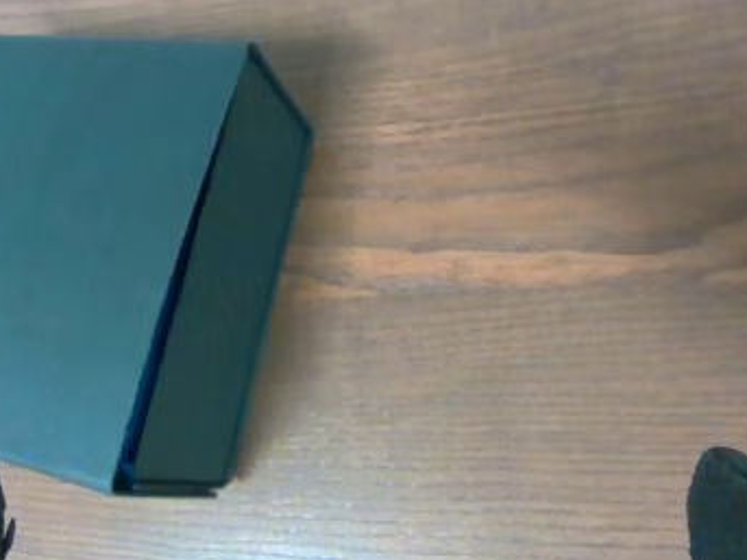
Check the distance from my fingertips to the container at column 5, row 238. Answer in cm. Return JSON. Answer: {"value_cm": 23.9}
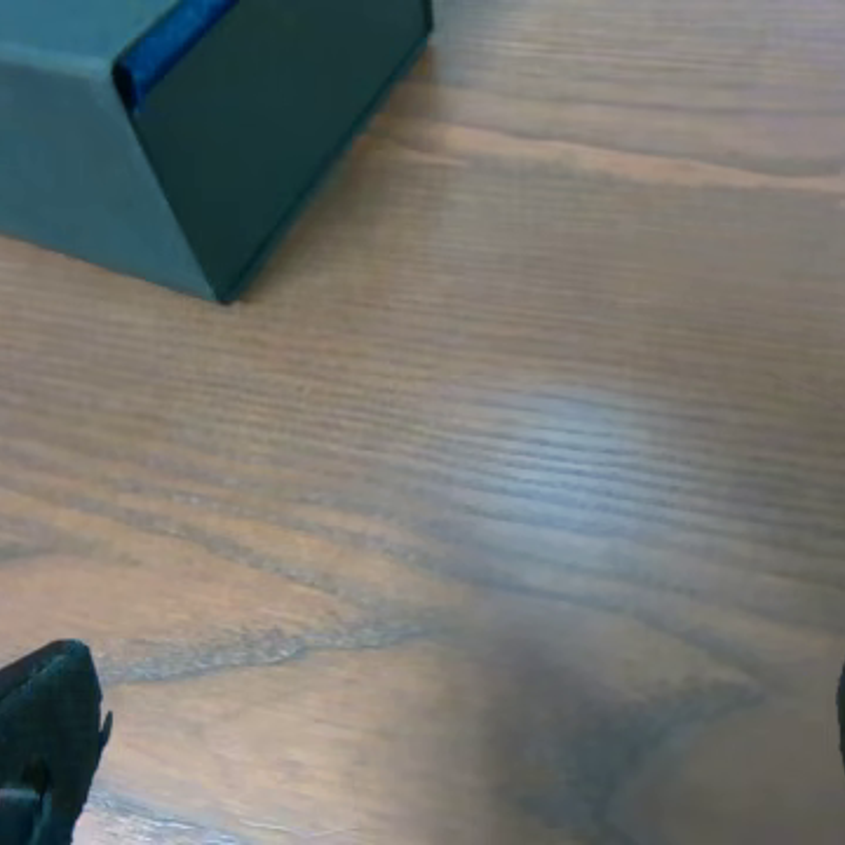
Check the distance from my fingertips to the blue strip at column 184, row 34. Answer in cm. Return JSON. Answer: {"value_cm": 19.3}
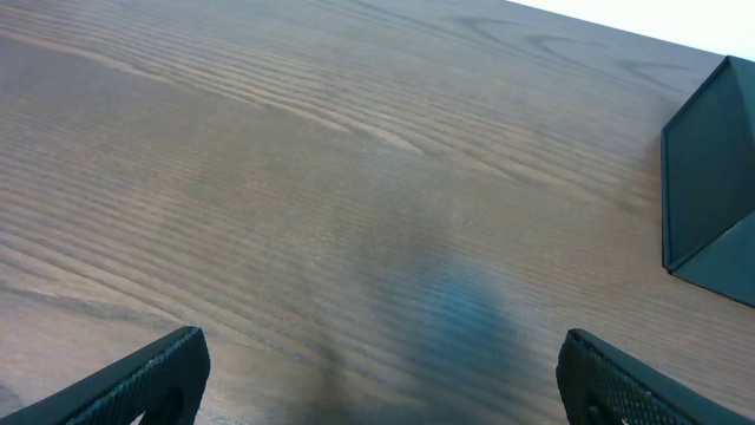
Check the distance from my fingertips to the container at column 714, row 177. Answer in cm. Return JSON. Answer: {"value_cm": 28.7}
